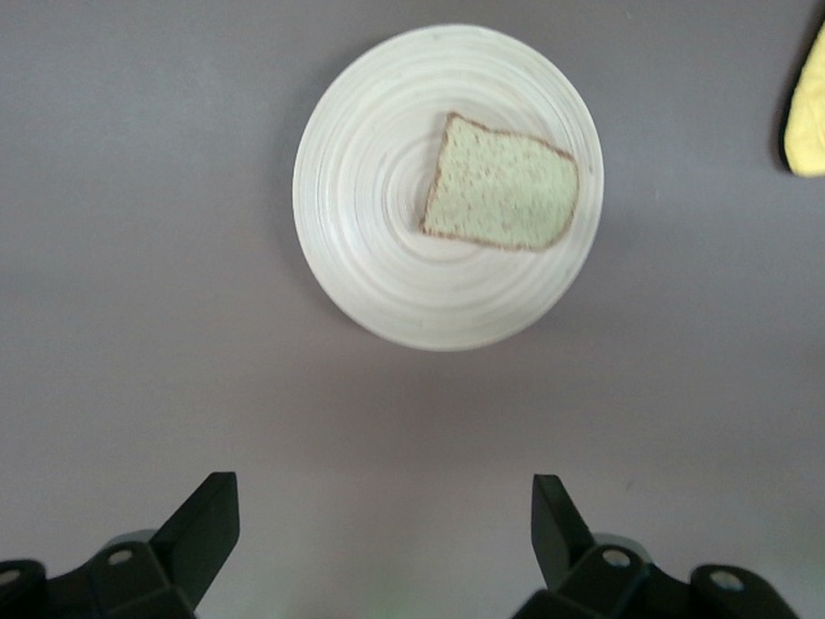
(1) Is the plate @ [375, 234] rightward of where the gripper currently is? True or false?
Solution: False.
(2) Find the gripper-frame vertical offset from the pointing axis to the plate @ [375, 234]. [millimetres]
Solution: up: 113
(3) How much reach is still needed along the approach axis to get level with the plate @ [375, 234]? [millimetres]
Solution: 349
